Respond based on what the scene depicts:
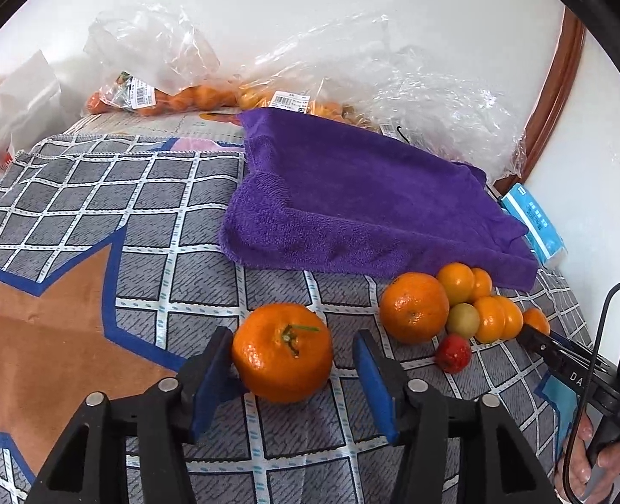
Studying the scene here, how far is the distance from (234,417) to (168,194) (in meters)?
0.160

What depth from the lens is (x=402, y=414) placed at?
0.212 feet

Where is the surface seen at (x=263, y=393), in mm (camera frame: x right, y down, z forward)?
(-18, 56, 92)

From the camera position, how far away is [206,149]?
0.776 ft

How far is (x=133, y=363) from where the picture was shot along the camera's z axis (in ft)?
0.296

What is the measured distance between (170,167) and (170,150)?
3.6 centimetres

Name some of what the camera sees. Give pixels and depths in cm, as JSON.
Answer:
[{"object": "green stem", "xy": [305, 328], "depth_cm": 10.0}]

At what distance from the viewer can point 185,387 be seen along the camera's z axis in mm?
67

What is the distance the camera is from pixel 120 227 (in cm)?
14.1

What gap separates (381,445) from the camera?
95 mm

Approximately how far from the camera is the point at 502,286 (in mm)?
227

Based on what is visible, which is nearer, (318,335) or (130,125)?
(318,335)

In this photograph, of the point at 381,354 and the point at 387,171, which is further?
the point at 387,171

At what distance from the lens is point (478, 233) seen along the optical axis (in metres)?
0.280

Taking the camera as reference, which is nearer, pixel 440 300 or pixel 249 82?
pixel 440 300

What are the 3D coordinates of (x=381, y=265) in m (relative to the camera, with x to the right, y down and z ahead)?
(0.047, 0.008, 0.169)

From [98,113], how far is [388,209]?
0.423 metres

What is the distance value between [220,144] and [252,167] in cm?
11.2
